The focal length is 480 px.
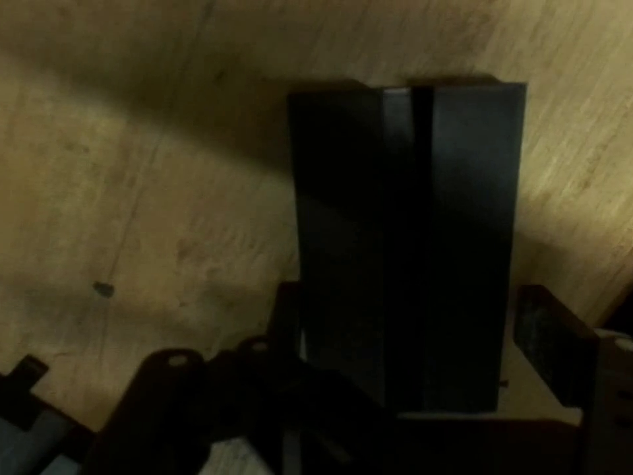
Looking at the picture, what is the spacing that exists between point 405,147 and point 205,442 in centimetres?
9.5

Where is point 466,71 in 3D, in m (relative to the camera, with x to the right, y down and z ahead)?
(0.044, -0.048, 0.140)

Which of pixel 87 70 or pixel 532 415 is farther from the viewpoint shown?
pixel 532 415

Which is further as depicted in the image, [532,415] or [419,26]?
[532,415]

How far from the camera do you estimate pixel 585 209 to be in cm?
15.7

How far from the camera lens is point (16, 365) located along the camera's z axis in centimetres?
16.2

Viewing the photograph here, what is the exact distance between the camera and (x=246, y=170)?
5.75 inches

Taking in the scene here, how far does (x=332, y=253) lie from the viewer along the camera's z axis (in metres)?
0.137

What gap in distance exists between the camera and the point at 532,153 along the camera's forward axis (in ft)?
0.491

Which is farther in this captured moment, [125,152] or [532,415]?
[532,415]

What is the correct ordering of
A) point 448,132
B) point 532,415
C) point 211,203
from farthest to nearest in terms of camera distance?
point 532,415
point 211,203
point 448,132

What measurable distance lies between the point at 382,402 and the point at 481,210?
0.220 ft

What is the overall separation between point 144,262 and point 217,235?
0.082 ft

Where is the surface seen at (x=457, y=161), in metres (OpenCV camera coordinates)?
(0.038, -0.021, 0.131)

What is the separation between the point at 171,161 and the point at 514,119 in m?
0.097

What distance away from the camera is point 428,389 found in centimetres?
15.7

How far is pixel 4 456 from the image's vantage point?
0.157 m

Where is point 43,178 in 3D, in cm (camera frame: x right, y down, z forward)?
(-8.0, -1.7, 14.3)

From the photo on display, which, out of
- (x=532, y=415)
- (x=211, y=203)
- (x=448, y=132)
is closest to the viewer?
(x=448, y=132)

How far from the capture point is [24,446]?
158 millimetres

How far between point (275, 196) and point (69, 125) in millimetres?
62

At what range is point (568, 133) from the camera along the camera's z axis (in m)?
0.148

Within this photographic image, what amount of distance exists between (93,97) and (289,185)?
60 mm
